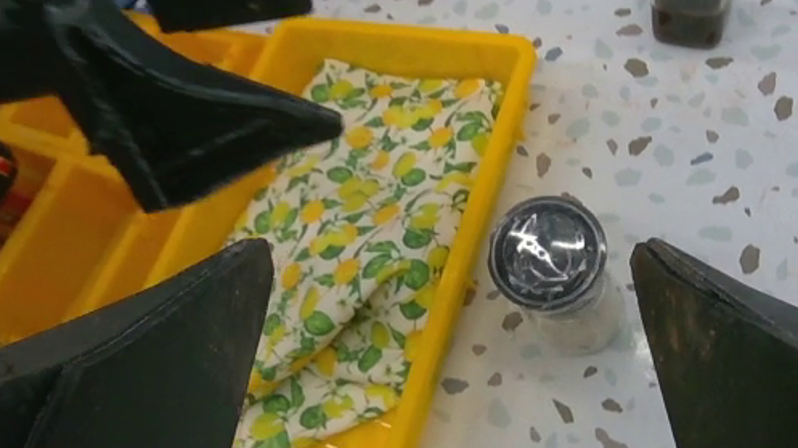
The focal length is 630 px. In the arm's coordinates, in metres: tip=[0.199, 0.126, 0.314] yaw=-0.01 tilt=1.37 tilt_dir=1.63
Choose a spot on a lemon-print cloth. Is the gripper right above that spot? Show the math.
Lemon-print cloth: at (357, 214)
Going straight down, the gripper lands at: (600, 409)
Offset right in the picture ~ -0.163 m
Offset up in the picture ~ 0.140 m
Picture right, in the arm's axes = (cos(yaw), sin(yaw)) = (cos(-0.01), sin(-0.01)) = (1.000, -0.010)
Picture up, in the arm's axes = (-sin(yaw), cos(yaw)) = (0.010, 1.000)
Move = offset right * picture right + offset up * picture up = -0.163 * (1.000, -0.010) + 0.140 * (0.010, 1.000) = (-0.162, 0.142) m
Goal = tip + move = (0.199, 0.126) + (-0.162, 0.142) = (0.037, 0.268) m
Distance to move = sqrt((-0.162)**2 + 0.142**2) = 0.215 m
Lined up (within 0.02 m)? 0.215 >= 0.02, so no
